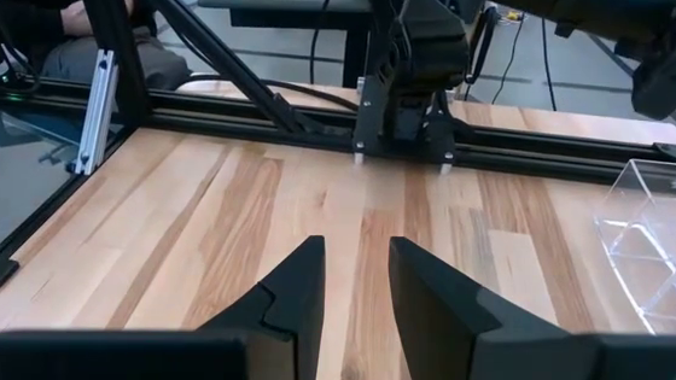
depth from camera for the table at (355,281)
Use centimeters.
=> About 35.9 cm
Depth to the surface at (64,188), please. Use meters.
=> About 0.424 m
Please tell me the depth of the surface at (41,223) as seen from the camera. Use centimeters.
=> About 38.1 cm
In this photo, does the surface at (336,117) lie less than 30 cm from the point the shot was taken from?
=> No
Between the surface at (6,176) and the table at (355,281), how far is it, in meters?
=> About 1.913 m
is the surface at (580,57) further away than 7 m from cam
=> No
